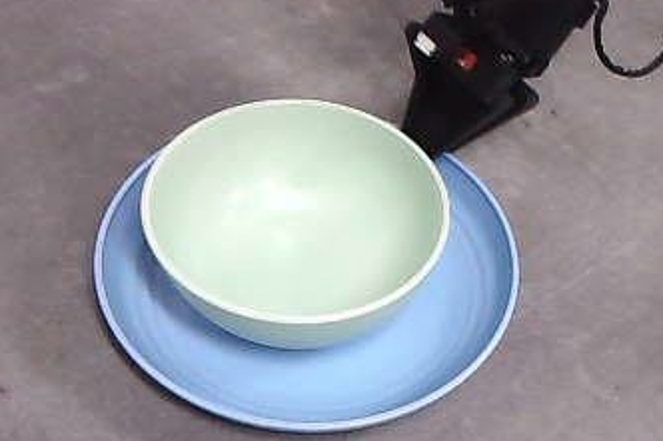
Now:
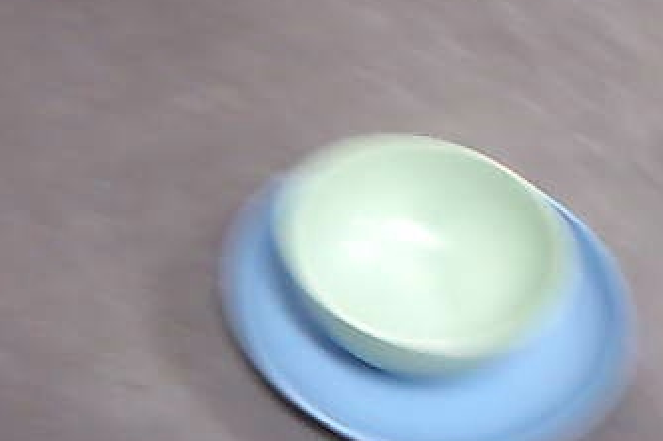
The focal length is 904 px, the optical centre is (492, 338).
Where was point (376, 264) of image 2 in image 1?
[251, 238]
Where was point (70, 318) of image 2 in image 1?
out of view
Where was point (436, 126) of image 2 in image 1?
[308, 91]
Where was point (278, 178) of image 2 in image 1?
[144, 158]
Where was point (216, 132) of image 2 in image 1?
[75, 116]
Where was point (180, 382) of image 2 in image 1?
[53, 378]
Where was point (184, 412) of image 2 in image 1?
[59, 408]
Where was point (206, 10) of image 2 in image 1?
out of view
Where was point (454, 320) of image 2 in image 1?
[337, 287]
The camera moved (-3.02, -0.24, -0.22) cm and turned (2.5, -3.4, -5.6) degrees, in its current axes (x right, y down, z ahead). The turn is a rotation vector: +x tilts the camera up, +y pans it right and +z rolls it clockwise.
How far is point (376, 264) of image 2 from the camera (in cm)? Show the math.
In image 1: (251, 238)
Lens distortion: small
Without the rotation = (251, 238) rotated by (-2.5, 3.4, 5.6) degrees = (317, 259)
Parallax in x = 317 - 376 = -59 px
Pixels from centre = 317 - 492 = -175 px
Depth = (focal length · move right - pixels from centre · move ahead) / parallax = (904 · (-3.02) - (-175) · (-0.22)) / (-59) = (-2730.08 - 38.5) / (-59) = -2768.58 / (-59) = 46.9 cm
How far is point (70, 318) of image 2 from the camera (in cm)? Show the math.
In image 1: out of view, so can't triangulate
Depth ≈ 43.2 cm
